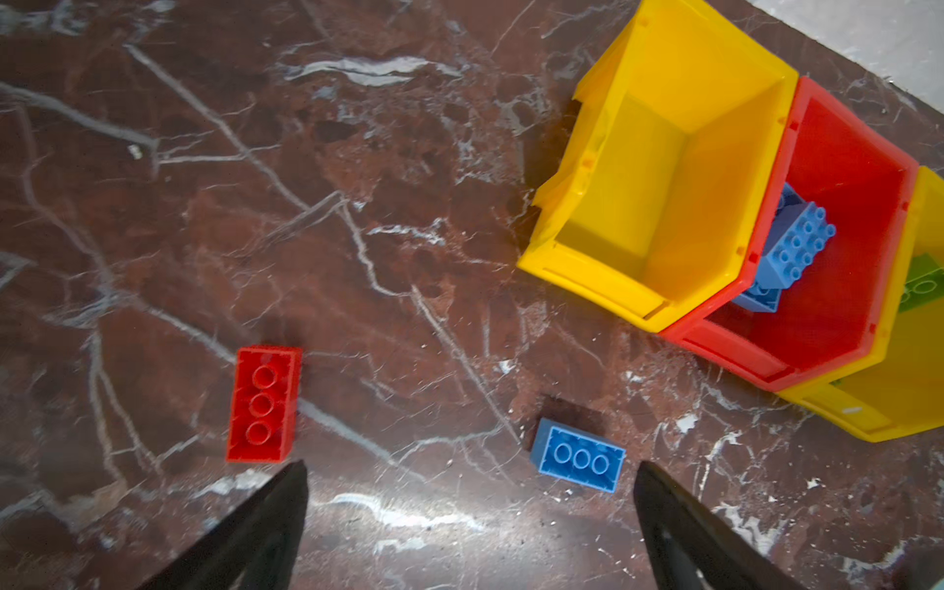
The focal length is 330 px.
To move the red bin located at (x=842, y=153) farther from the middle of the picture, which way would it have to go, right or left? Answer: right
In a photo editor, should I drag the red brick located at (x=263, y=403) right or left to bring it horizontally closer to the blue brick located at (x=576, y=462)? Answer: right
